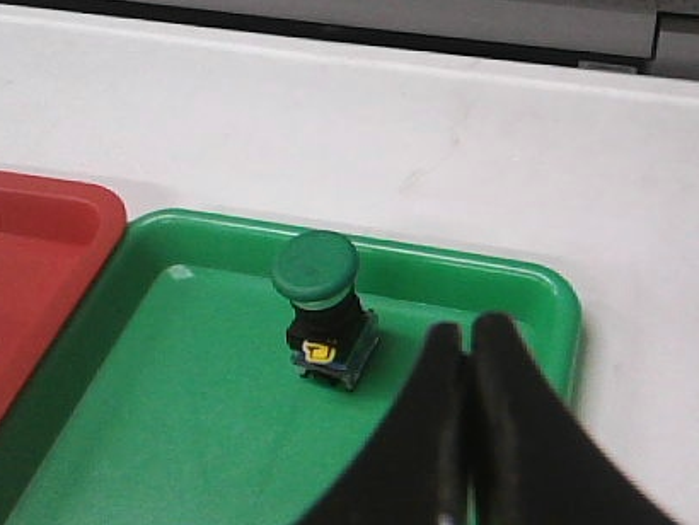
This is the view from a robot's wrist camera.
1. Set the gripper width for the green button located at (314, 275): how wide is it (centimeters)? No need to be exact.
Roughly 4 cm.
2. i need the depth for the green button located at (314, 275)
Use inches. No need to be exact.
Somewhere near 14 in.
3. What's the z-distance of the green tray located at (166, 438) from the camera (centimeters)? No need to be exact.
The depth is 40 cm.
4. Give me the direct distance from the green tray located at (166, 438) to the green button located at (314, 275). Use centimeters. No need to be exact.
roughly 12 cm
